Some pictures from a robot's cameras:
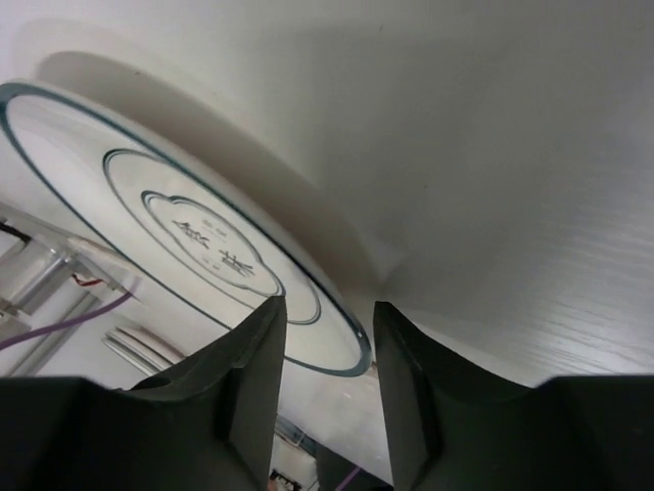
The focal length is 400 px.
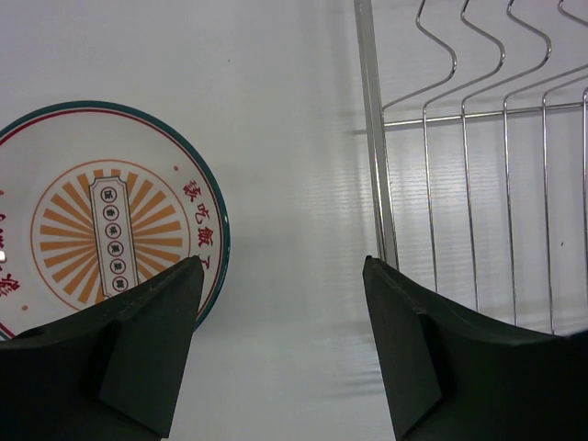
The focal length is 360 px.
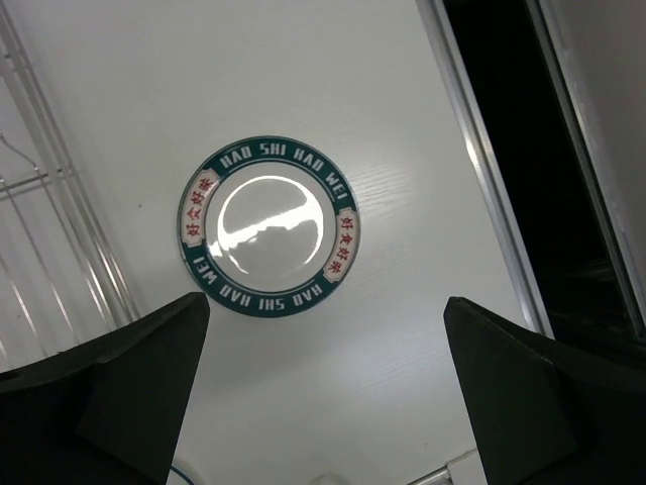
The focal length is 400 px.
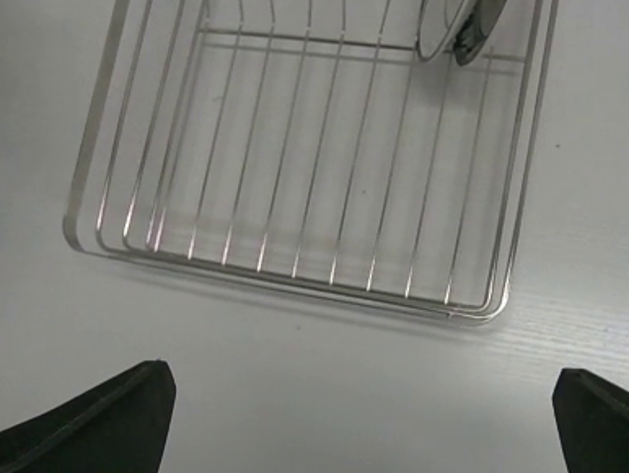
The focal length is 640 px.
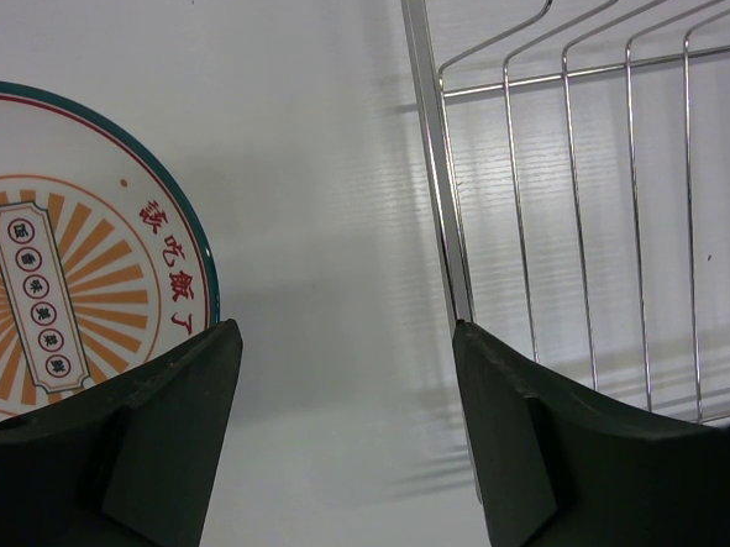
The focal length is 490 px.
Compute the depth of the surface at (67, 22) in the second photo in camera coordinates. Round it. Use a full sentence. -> The camera is separated from the surface at (67, 22) in the second photo by 11 inches.
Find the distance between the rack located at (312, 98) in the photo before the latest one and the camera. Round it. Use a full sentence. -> The distance between the lens and the rack located at (312, 98) in the photo before the latest one is 22 inches.
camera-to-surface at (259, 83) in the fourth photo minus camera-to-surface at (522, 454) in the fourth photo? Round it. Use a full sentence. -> Seen from the camera, the surface at (259, 83) in the fourth photo lies further off than the surface at (522, 454) in the fourth photo by about 5 inches.
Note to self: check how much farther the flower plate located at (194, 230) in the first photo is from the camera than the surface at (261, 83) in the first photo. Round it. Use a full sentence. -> Behind the surface at (261, 83) in the first photo, at a greater camera distance, sits the flower plate located at (194, 230) in the first photo, by 3 inches.
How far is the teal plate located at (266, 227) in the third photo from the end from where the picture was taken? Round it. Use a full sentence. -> From where the picture was taken, the teal plate located at (266, 227) in the third photo from the end is about 16 inches away.
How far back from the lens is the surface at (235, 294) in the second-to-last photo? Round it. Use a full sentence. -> Along the camera's viewing axis, the surface at (235, 294) in the second-to-last photo is 21 inches out.
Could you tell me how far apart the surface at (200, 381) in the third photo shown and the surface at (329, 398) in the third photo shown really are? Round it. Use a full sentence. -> The direct distance between the surface at (200, 381) in the third photo shown and the surface at (329, 398) in the third photo shown works out to 5 inches.
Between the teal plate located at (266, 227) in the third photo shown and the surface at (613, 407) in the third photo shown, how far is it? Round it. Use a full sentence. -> Taking depth into account, the surface at (613, 407) in the third photo shown and the teal plate located at (266, 227) in the third photo shown are 14 inches apart.
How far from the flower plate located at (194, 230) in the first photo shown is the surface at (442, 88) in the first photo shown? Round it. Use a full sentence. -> The Euclidean distance from the surface at (442, 88) in the first photo shown to the flower plate located at (194, 230) in the first photo shown measures 5 inches.
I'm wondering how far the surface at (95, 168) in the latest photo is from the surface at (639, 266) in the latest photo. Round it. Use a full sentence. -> The vector from the surface at (639, 266) in the latest photo to the surface at (95, 168) in the latest photo has a length of 11 inches.
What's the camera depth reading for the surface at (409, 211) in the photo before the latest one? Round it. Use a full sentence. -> The surface at (409, 211) in the photo before the latest one appears at a camera distance of 20 inches.
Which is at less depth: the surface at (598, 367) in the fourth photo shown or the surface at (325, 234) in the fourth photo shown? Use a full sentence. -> Comparing the surface at (598, 367) in the fourth photo shown with the surface at (325, 234) in the fourth photo shown, the nearer to the camera is the surface at (598, 367) in the fourth photo shown.
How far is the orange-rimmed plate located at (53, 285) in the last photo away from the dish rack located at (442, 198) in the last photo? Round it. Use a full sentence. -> The distance from the orange-rimmed plate located at (53, 285) in the last photo to the dish rack located at (442, 198) in the last photo is 8 inches.
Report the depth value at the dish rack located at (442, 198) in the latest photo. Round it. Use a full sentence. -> The depth of the dish rack located at (442, 198) in the latest photo is 10 inches.
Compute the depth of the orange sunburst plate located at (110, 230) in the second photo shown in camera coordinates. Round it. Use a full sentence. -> The camera depth at the orange sunburst plate located at (110, 230) in the second photo shown is 11 inches.
